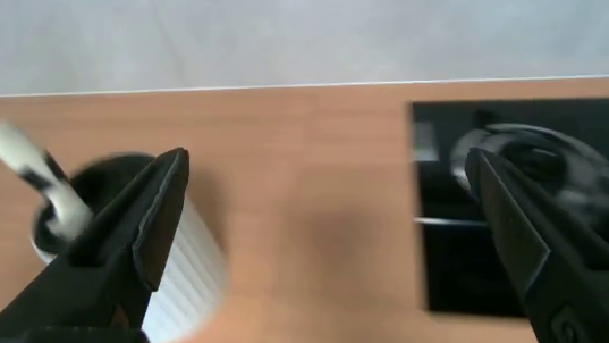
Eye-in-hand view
Q1. What's the extra depth of pixel (104, 9) beyond the utensil at (33, 161), in inches?
A1. 16.3 in

Q2. Tell me how far it is between the utensil at (33, 161) and pixel (127, 83). Use inches.
A2. 23.9 in

Q3. depth from camera for the holder at (186, 269)
Use inches.
A3. 17.6 in

Q4. Does the camera see pixel (453, 126) at a greater distance than the stove at (591, 175)?
A4. yes

Q5. Depth to pixel (159, 102), please. Use inches.
A5. 33.6 in

Q6. Could you estimate how far pixel (297, 287) is from the camera, in inches?
A6. 19.7 in

